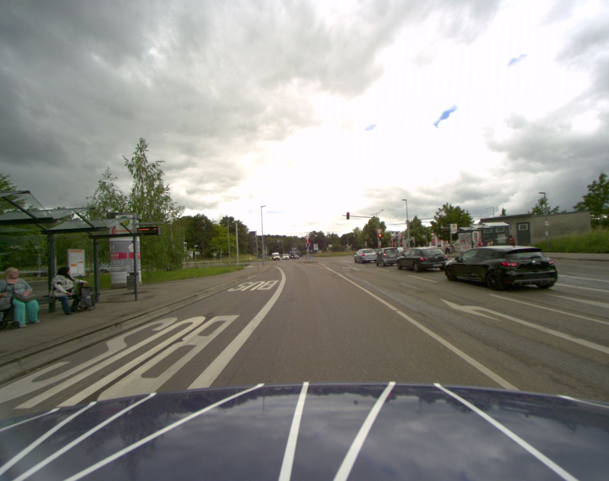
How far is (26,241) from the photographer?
20.7m

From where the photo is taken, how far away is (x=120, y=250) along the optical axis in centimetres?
1386

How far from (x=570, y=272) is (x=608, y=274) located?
1294 mm

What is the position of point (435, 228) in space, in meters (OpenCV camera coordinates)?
(18.76, -1.68, 36.61)

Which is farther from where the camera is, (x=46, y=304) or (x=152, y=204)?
(x=152, y=204)

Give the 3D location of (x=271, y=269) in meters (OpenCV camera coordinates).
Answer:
(-3.68, 3.22, 28.14)

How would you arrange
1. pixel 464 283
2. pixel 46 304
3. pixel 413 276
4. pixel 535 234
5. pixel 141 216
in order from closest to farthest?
pixel 46 304 < pixel 464 283 < pixel 413 276 < pixel 141 216 < pixel 535 234

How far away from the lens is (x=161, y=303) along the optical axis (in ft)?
28.8

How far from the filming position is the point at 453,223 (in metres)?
35.1

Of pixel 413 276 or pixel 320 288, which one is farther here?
pixel 413 276

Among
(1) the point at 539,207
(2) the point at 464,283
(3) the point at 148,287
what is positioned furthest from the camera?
(1) the point at 539,207

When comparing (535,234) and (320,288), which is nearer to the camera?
(320,288)

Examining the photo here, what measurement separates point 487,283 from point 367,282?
536 centimetres

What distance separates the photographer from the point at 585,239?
18.4 m

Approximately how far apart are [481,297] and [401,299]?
2328mm

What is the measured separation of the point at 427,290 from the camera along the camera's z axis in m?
9.52

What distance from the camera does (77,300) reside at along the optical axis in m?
7.09

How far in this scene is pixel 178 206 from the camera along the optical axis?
26873mm

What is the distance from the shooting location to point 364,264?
86.8 feet

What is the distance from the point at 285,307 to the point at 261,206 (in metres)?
28.0

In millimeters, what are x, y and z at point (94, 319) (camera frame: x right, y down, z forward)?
(-5619, 2125, 6751)

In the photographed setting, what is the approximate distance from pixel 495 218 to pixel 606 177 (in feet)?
27.2

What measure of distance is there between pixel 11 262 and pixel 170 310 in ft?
88.5
